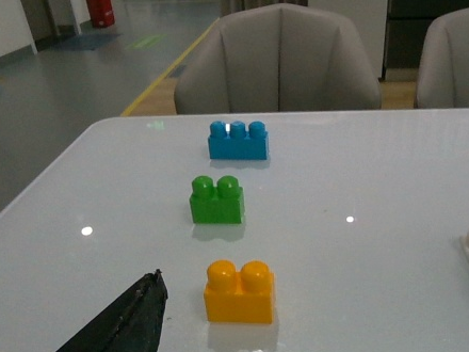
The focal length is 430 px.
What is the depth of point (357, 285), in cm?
45.3
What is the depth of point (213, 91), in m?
0.991
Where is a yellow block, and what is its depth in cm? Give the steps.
Pixel: (239, 292)
Endpoints: (204, 292), (273, 292)
Size in pixels = 273 - 204 = 69 px
Real size ~ 6.5 cm
Distance from the camera = focal length * real size / size in pixels = 430 * 6.5 / 69 = 40.5 cm
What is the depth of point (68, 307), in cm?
44.0
